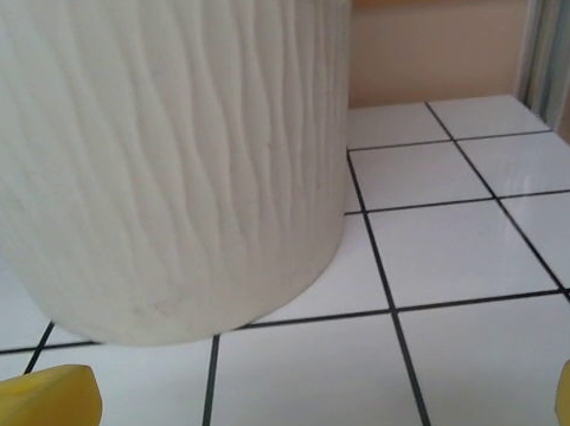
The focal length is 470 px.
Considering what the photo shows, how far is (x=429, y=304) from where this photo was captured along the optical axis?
262 millimetres

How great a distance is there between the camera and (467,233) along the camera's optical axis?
12.21 inches

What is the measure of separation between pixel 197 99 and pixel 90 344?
16.1cm

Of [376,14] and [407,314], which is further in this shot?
[376,14]

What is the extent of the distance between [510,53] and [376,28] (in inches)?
5.93

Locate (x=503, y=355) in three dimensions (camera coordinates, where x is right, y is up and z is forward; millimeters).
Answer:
(110, -72, 228)

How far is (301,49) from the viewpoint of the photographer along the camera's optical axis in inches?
7.66

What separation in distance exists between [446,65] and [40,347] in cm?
46.0

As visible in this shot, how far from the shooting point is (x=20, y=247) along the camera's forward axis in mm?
222

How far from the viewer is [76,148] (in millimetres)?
181

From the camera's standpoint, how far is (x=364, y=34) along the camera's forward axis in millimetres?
491

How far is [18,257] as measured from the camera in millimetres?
229

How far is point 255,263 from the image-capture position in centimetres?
24.0

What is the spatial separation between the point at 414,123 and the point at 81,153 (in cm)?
35.4

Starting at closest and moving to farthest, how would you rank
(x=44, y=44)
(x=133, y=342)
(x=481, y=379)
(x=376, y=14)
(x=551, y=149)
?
(x=44, y=44) < (x=481, y=379) < (x=133, y=342) < (x=551, y=149) < (x=376, y=14)

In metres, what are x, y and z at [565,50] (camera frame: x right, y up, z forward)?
(0.281, 0.163, 0.447)

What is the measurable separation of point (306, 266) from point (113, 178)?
0.123 meters

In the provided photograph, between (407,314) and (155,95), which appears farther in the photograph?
(407,314)

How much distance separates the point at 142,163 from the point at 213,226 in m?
0.045

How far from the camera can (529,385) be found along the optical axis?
8.37 inches

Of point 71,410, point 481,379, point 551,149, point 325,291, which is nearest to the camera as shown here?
point 71,410

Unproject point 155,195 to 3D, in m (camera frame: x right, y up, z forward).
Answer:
(-0.053, 0.007, 0.198)
